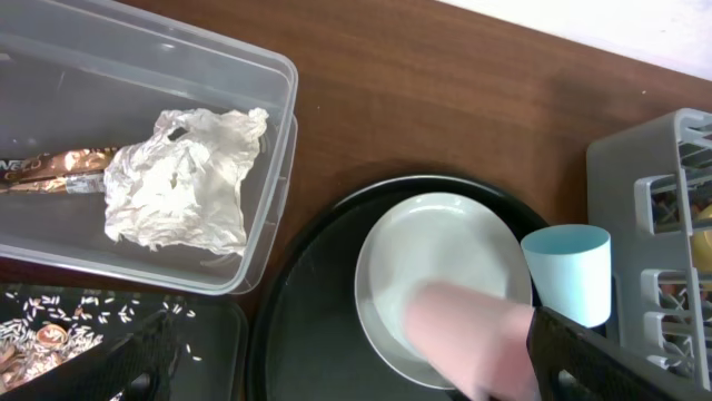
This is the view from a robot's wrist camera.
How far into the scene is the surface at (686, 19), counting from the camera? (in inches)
17.6
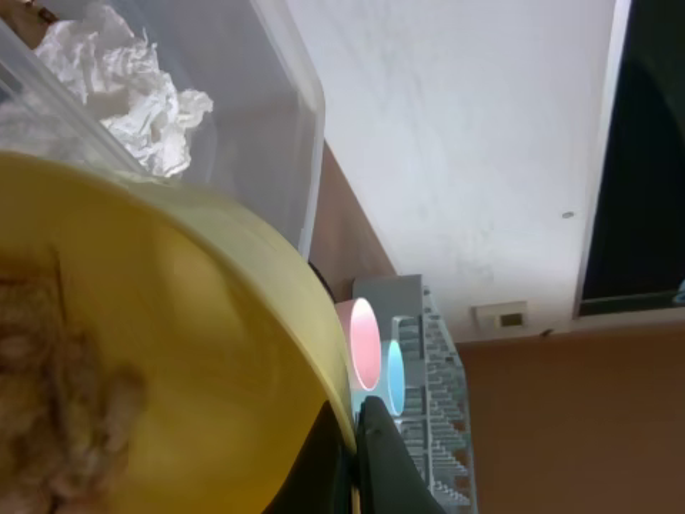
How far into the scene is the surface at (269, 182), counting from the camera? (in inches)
12.1
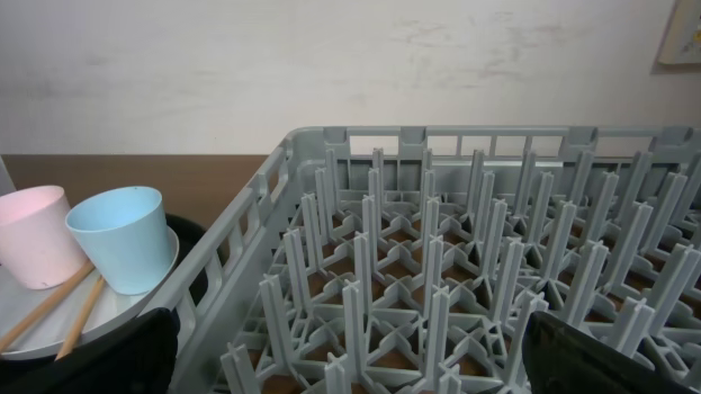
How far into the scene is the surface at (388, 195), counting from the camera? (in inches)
18.2
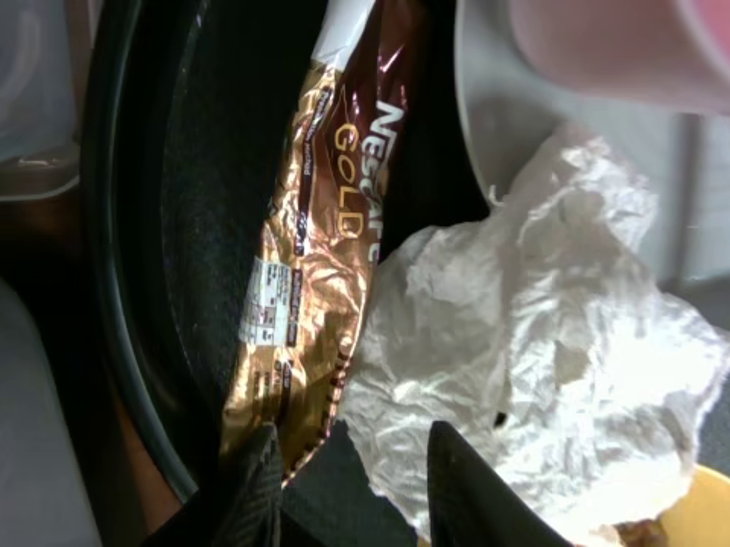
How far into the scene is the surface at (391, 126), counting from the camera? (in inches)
5.5
